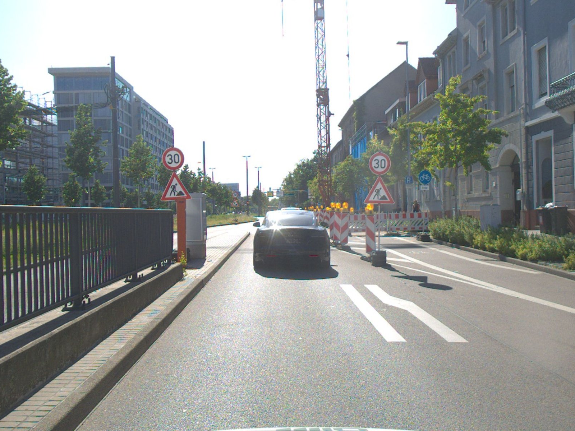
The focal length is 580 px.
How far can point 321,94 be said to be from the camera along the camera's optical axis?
62533mm

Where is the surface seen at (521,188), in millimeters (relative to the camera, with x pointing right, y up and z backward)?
(10761, 1206, -26583)

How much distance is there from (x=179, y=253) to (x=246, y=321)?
20.4 ft

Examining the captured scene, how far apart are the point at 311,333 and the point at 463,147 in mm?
18471

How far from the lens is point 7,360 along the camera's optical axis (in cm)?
397

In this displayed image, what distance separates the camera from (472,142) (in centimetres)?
2339

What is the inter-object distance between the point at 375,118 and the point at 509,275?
65561 millimetres

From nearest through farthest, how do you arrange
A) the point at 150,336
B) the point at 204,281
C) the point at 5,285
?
1. the point at 5,285
2. the point at 150,336
3. the point at 204,281

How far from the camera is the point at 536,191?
2541cm

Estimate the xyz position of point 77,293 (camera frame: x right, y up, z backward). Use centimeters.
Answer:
(-216, -76, -599)

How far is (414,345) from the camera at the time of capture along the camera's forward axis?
6.82 m

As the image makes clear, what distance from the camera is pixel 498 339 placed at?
703 cm

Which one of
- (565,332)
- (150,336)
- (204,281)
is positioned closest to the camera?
(150,336)

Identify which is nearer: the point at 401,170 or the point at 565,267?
the point at 565,267

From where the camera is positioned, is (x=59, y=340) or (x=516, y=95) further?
(x=516, y=95)

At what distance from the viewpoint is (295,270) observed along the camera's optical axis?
1416 centimetres

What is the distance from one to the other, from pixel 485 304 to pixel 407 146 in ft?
82.5

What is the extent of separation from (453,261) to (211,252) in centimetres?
735

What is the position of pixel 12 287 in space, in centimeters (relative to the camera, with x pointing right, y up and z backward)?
(-211, -53, -447)

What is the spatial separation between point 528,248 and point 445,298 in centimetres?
772

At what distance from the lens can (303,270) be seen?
46.5ft

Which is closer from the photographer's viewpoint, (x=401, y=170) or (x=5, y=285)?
(x=5, y=285)

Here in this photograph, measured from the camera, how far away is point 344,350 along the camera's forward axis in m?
6.52
